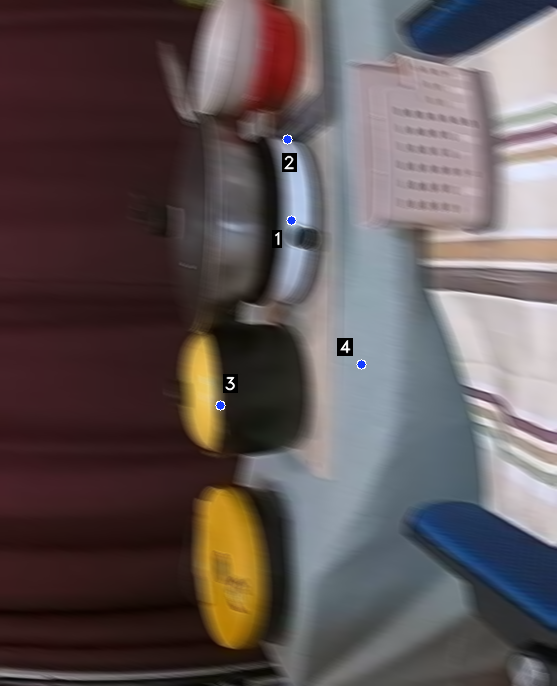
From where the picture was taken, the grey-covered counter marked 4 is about 72.5 centimeters away.
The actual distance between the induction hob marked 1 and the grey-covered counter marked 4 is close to 21.7 centimeters.
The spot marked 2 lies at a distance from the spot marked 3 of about 43.5 centimeters.
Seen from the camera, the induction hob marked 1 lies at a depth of 71.0 centimeters.
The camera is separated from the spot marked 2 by 83.3 centimeters.
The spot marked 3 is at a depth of 77.8 centimeters.
